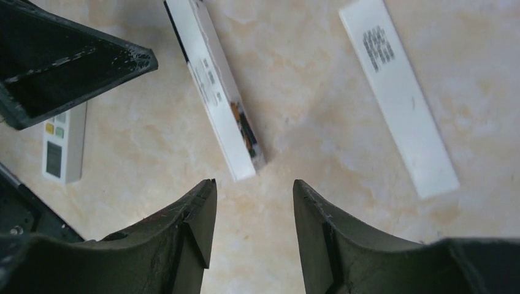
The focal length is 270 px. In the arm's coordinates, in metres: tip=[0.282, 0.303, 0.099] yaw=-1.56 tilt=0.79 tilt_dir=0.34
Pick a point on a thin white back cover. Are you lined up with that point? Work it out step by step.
Thin white back cover: at (398, 92)
Going straight down, the gripper lands at: (283, 160)
Gap right in the picture ~ 0.084 m
Gap up in the picture ~ 0.056 m
Picture right, in the arm's axes = (cos(yaw), sin(yaw)) = (cos(-1.56), sin(-1.56)) = (0.011, -1.000)
Picture up, in the arm's axes = (-sin(yaw), cos(yaw)) = (1.000, 0.011)
Move = gap right * picture right + gap up * picture up = 0.084 * (0.011, -1.000) + 0.056 * (1.000, 0.011) = (0.057, -0.083) m
Goal = tip + move = (0.282, 0.303) + (0.057, -0.083) = (0.339, 0.220) m
Distance to move = sqrt(0.057**2 + (-0.083)**2) = 0.101 m
Lined up (within 0.02 m)? 0.101 >= 0.02, so no
